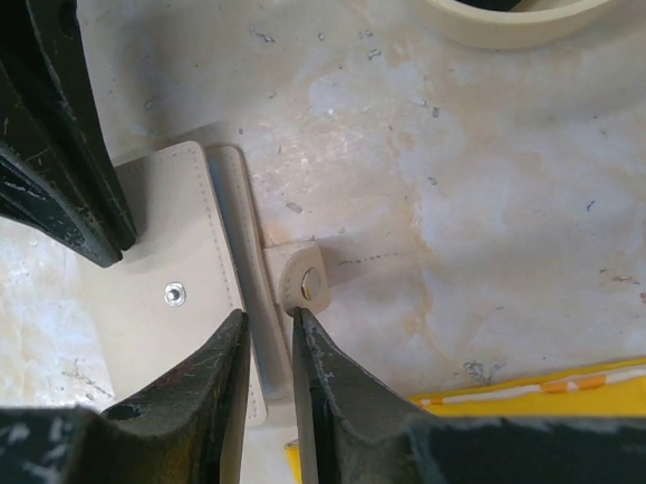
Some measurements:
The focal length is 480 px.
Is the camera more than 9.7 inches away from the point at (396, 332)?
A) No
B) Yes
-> A
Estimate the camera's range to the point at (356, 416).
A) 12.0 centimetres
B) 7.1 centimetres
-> B
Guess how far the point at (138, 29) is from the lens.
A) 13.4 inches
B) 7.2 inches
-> B
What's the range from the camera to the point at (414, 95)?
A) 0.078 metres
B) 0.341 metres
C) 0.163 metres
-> C
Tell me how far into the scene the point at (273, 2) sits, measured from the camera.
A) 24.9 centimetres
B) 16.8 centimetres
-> B
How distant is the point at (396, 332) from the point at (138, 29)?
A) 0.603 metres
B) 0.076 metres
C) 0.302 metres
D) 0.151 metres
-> D
